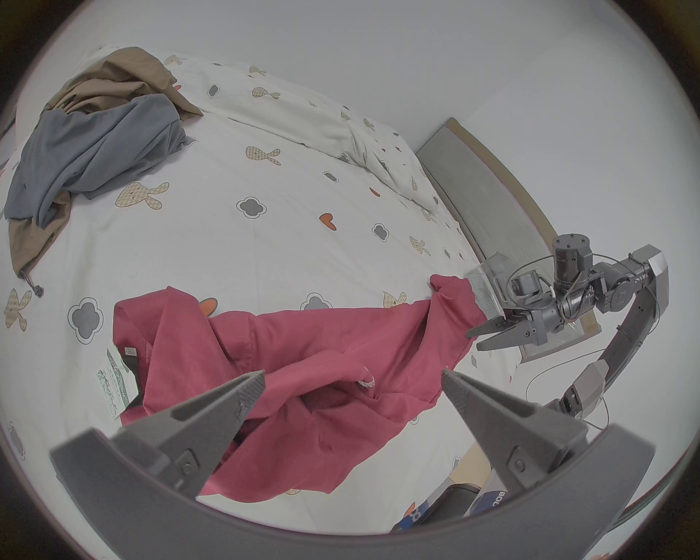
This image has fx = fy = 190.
Any idea how far pixel x=513, y=224 is from pixel x=260, y=192? I need it in inches. Format: JSON

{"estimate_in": 42.4}

At what distance from the camera does pixel x=324, y=166 appear? I need it in inches. Format: JSON

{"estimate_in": 17.7}

please estimate depth for pixel x=431, y=270
I need it in inches. Format: JSON

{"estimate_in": 19.4}

